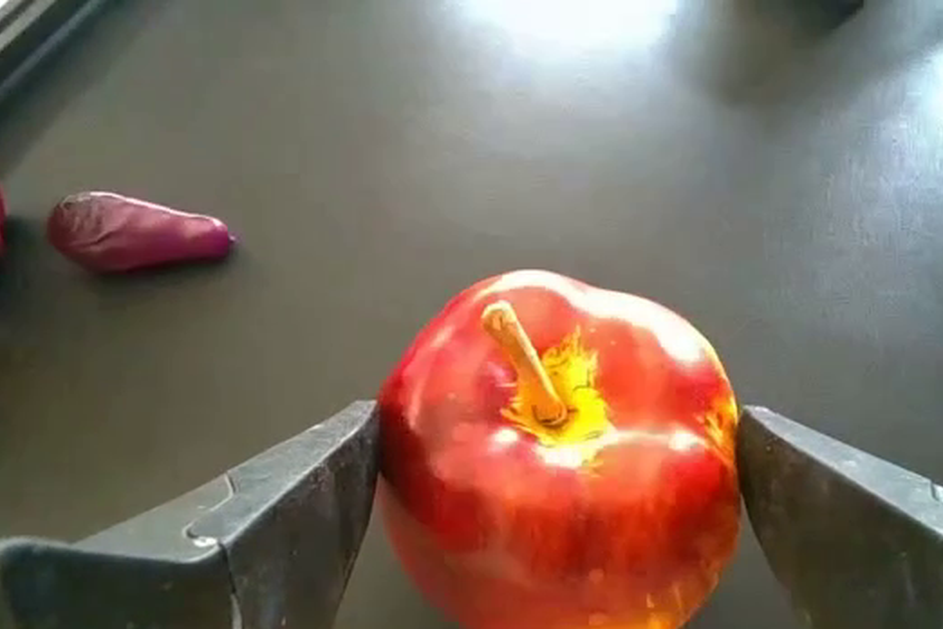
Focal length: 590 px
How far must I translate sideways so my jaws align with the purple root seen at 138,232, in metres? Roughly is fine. Left 0.14 metres
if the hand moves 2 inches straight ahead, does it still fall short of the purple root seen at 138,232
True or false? True
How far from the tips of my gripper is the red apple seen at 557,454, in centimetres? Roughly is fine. Approx. 2 centimetres
